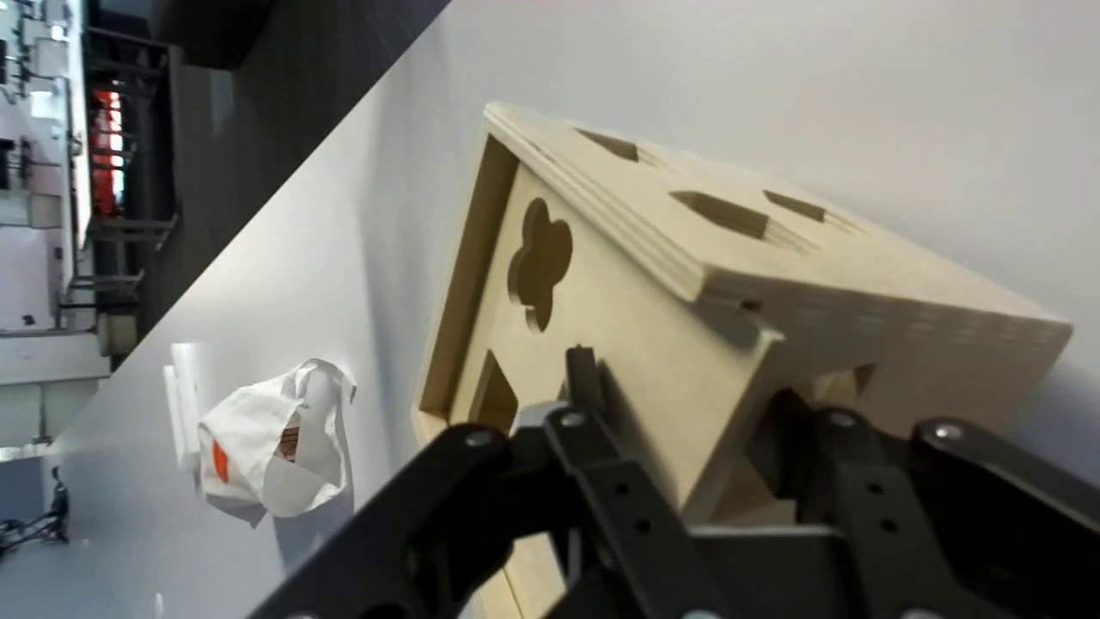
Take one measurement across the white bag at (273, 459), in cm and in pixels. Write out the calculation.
Physical span ≈ 14.5 cm
Edge pixels: (271, 512), (278, 377)
Apparent span = √((278 - 271)² + (512 - 377)²) = 135 px
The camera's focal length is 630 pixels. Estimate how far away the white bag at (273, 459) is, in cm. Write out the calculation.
Depth = focal length · physical span / apparent span = 630 · 14.5 / 135 = 67.7 cm
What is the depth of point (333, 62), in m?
2.80
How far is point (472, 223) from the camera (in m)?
0.23
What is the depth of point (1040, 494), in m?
0.10
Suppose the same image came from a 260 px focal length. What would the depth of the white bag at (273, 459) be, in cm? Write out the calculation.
Depth = focal length · physical span / apparent span = 260 · 14.5 / 135 = 27.9 cm
